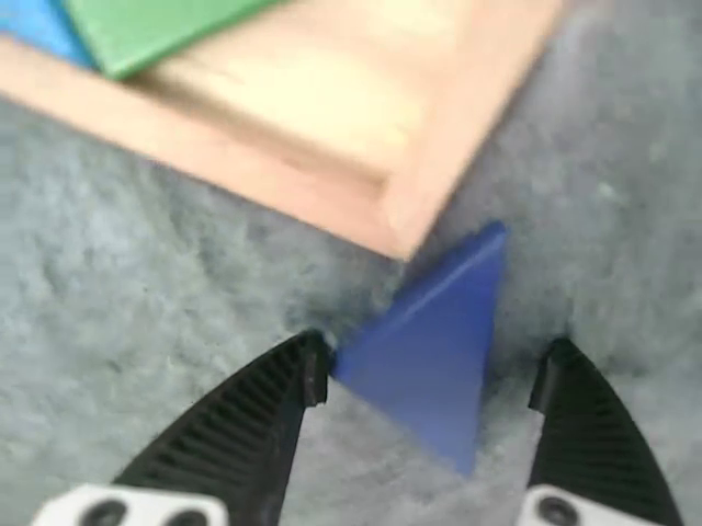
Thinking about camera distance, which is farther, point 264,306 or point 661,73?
point 264,306

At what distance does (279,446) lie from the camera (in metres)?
0.09

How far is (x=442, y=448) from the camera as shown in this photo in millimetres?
127

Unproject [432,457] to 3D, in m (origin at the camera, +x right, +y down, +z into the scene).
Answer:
(0.023, 0.053, 0.133)

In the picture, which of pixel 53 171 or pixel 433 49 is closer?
pixel 433 49

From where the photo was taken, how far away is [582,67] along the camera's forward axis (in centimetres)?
8.5

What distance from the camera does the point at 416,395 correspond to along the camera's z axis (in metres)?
0.12

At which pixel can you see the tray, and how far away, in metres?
(439, 164), 0.085 metres

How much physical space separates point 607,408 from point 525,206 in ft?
0.13

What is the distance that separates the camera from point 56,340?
123 mm

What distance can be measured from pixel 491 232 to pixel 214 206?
5.6 cm

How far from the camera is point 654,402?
118 millimetres

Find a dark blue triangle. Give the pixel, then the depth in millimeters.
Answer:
[439, 318], 107 millimeters

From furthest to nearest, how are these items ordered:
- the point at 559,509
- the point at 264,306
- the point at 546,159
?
1. the point at 264,306
2. the point at 546,159
3. the point at 559,509

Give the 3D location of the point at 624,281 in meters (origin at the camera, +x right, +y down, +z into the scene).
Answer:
(0.058, 0.005, 0.104)

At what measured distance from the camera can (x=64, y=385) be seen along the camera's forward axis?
13.0 centimetres

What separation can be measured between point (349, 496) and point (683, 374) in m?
0.09

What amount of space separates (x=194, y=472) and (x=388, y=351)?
0.161 feet

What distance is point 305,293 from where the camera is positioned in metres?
0.11
